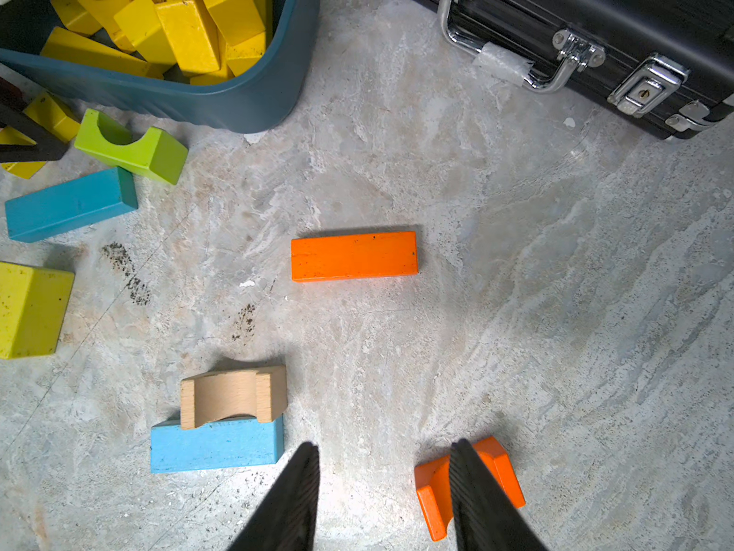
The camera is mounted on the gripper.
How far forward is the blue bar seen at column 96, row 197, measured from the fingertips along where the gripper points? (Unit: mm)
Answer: 172 mm.
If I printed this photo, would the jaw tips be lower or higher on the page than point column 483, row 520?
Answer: Higher.
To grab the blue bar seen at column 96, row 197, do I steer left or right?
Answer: Left.
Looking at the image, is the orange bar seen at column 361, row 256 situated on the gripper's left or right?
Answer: Left.
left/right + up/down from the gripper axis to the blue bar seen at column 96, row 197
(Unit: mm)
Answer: 210 mm left, 33 mm up.
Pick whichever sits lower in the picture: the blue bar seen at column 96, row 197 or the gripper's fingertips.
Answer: The gripper's fingertips.
